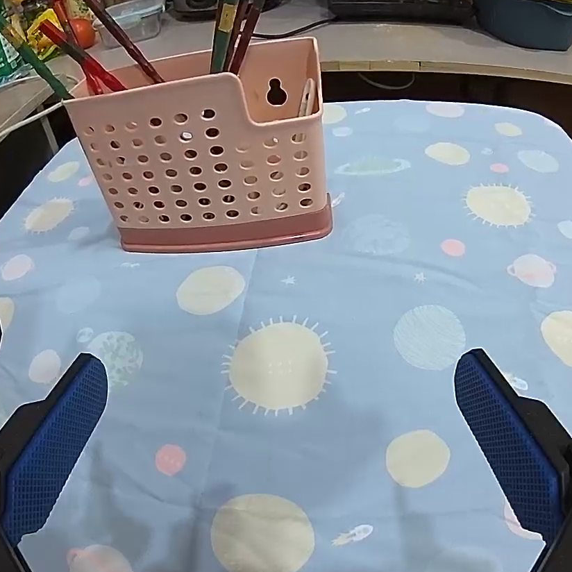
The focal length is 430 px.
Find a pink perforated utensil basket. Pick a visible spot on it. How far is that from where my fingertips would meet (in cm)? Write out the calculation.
Where the fingertips would meet: pixel (285, 356), depth ≈ 12.9 cm
Pink perforated utensil basket: pixel (199, 161), depth ≈ 29.7 cm
Forward = object depth - fingertip depth = 29.7 - 12.9 = 16.8 cm
Right of the fingertips ≈ -5.9 cm
Down from the fingertips ≈ -9.1 cm
Total distance = √(forward² + right² + down²) = √(16.8² + (-5.9)² + (-9.1)²) = 20.0 cm
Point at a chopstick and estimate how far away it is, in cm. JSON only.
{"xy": [145, 64], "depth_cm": 30.4}
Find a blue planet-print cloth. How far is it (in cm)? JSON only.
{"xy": [280, 496], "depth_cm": 19.9}
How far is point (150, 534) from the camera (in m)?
0.18
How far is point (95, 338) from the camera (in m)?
0.29
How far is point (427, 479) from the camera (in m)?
0.19
